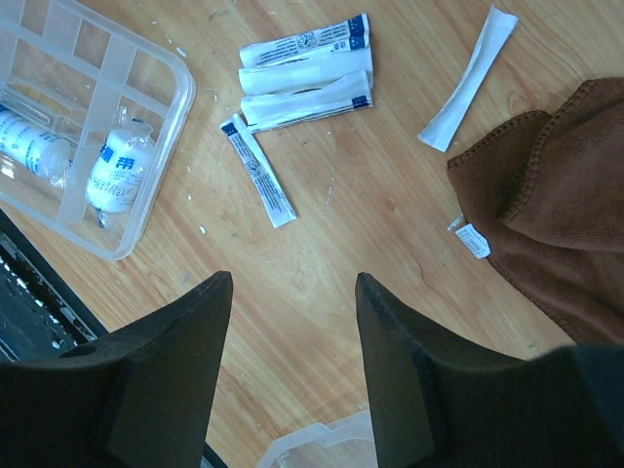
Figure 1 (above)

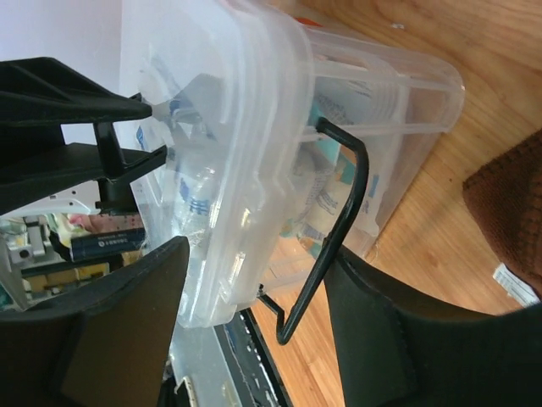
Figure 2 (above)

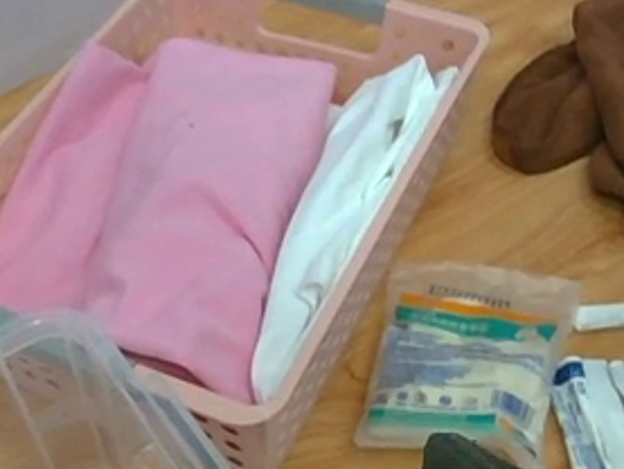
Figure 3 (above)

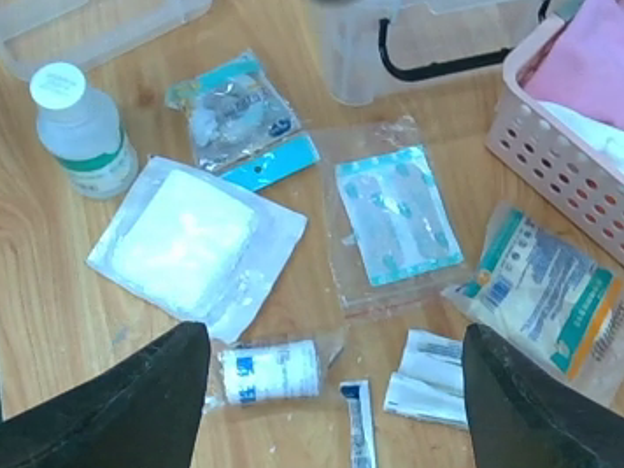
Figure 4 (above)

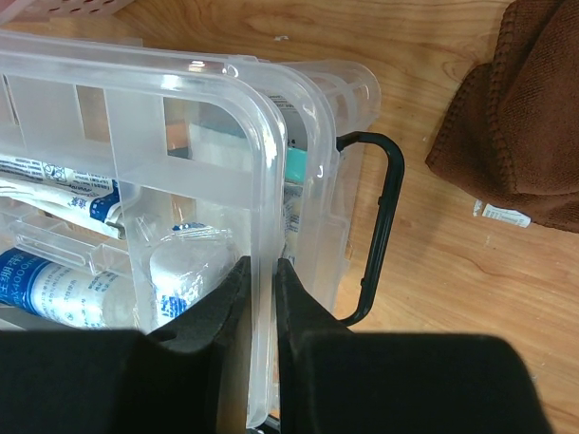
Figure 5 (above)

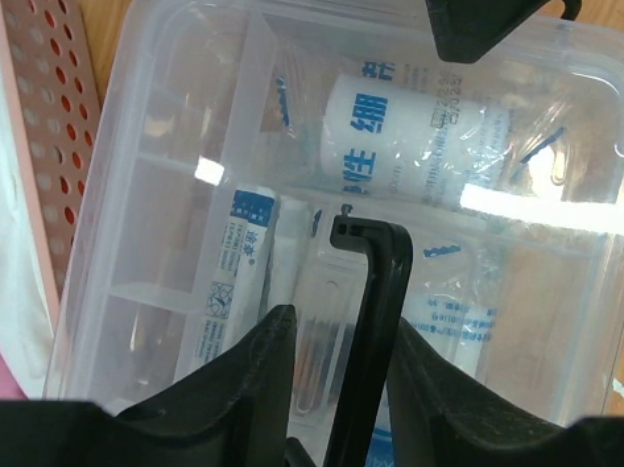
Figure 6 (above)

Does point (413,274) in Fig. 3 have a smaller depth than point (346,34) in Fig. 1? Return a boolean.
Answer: false
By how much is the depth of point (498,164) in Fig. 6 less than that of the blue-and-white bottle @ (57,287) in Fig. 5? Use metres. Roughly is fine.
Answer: 0.03 meters
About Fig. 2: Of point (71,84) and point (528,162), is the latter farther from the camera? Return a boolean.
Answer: false
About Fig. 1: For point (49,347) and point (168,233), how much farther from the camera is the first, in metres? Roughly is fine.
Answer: 0.05 meters
